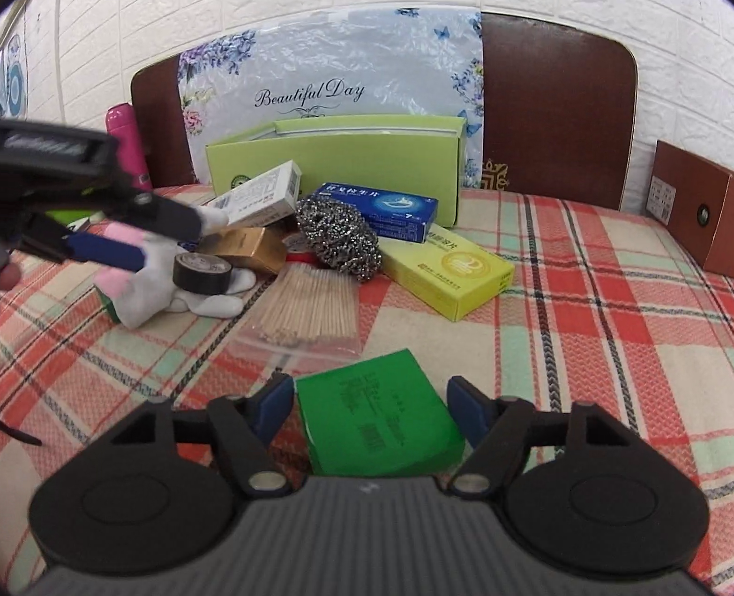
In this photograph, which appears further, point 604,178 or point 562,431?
point 604,178

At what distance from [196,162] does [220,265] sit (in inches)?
16.34

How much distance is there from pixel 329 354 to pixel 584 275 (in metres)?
0.22

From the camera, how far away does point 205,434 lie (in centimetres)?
8.0

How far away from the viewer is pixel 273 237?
24.9cm

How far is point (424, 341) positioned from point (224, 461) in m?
0.16

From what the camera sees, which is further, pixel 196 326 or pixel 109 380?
pixel 196 326

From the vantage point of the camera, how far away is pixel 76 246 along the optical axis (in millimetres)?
161

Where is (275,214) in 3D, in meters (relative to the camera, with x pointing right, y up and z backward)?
(-0.079, 0.072, -0.289)

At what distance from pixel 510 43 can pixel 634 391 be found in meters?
0.40

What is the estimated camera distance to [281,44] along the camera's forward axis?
390 millimetres

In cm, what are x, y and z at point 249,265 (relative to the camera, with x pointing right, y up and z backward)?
(-8.9, 2.4, -25.5)

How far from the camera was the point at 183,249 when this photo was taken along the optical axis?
254mm

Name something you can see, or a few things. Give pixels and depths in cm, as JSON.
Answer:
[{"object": "yellow carton", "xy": [448, 270], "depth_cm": 23.6}, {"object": "green carton", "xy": [378, 415], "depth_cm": 12.4}]

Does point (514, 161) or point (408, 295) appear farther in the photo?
point (514, 161)

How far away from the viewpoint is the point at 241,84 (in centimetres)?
43.8

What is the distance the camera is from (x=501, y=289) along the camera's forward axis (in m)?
0.24

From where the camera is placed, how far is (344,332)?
0.682 ft
